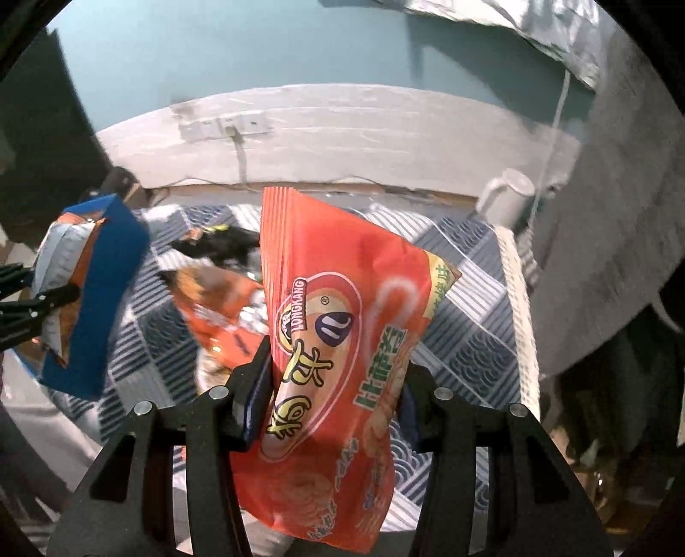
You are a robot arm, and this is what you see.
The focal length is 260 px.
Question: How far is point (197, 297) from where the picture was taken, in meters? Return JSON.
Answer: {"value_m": 0.203}

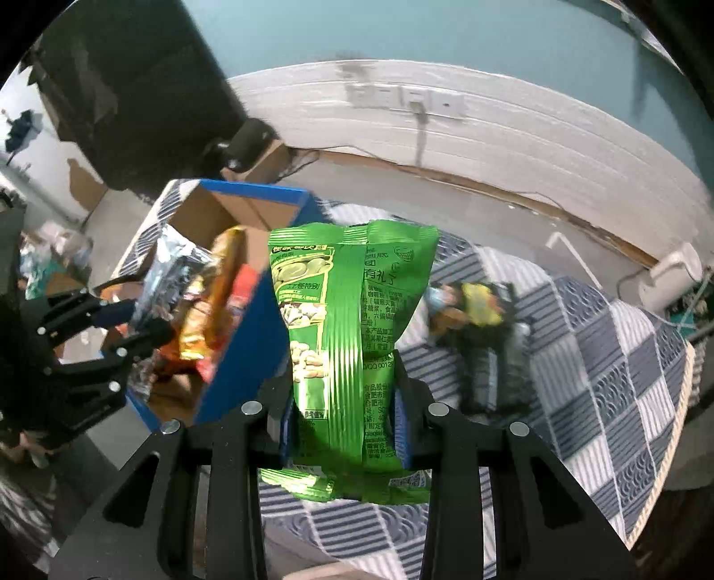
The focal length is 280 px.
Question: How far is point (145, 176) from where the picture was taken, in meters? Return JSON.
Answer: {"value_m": 0.705}

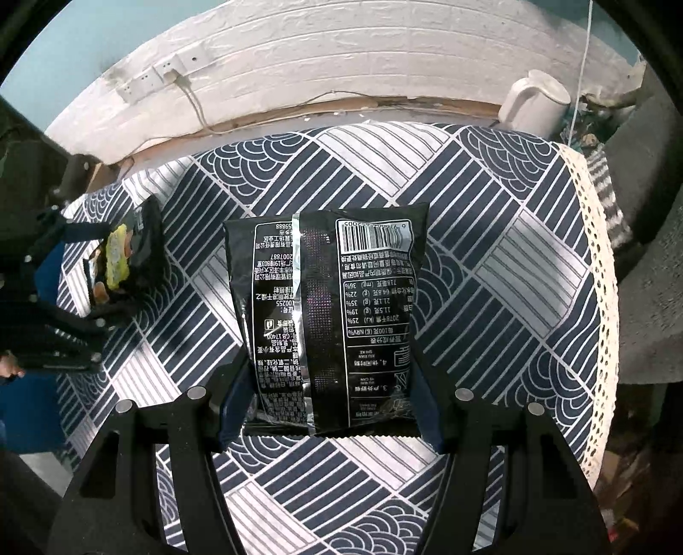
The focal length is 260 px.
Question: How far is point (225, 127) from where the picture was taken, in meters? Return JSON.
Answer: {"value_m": 0.694}

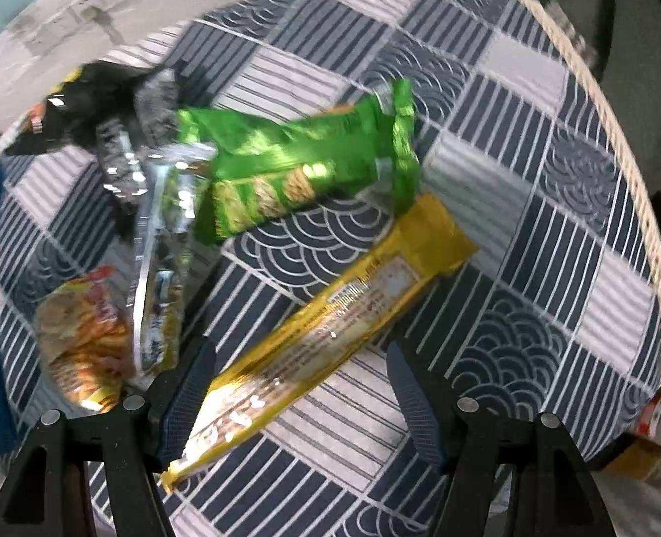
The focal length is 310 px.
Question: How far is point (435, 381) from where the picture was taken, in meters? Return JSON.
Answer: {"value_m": 0.086}

